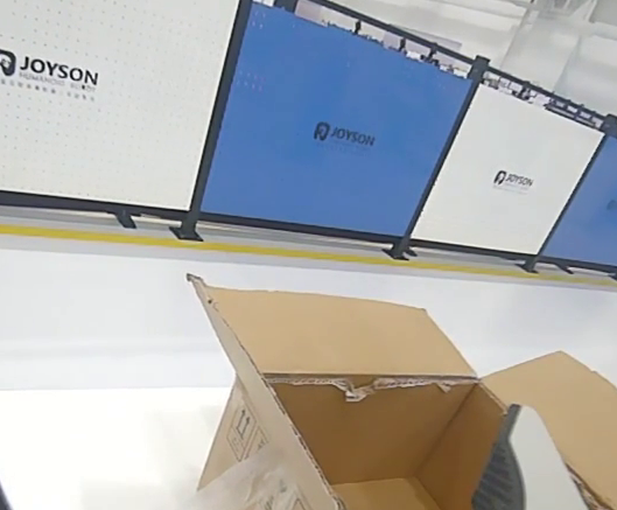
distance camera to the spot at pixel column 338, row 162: 3.08 m
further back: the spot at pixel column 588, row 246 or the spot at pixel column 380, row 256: the spot at pixel column 588, row 246
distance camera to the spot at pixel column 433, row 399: 0.61 m
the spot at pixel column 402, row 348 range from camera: 0.62 m
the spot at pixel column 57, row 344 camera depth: 1.66 m
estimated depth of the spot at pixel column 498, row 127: 3.50 m
